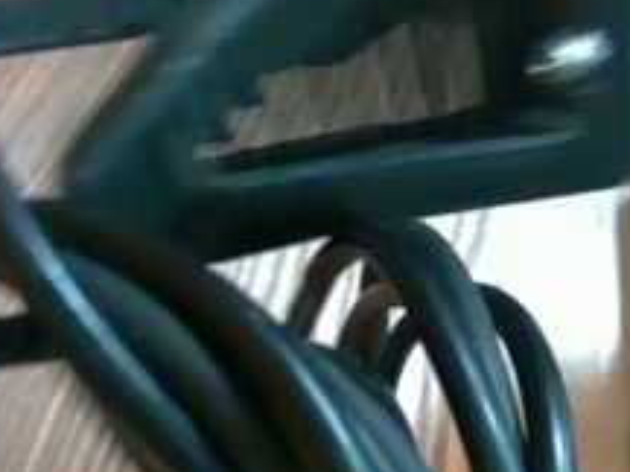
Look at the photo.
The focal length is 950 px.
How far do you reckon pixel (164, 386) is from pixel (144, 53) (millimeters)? 33 millimeters
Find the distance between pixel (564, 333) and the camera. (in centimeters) 38.3 centimeters
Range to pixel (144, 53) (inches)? 3.8 inches
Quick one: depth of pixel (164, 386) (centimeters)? 8.4 centimeters
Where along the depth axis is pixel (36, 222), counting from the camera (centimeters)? 9.1 centimeters
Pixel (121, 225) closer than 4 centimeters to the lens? No
